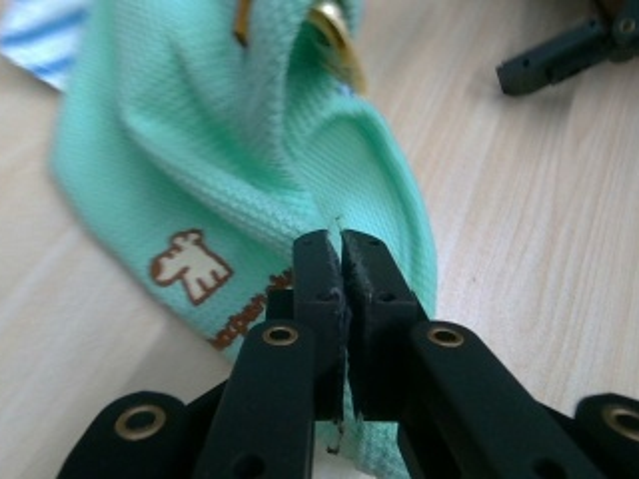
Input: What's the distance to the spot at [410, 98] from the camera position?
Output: 199 mm
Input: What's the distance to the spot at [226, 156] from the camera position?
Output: 122 mm
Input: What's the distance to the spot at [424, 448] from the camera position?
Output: 67 mm
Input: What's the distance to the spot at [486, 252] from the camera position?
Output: 175 mm
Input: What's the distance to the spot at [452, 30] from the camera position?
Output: 225 mm
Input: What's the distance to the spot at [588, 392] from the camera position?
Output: 163 mm
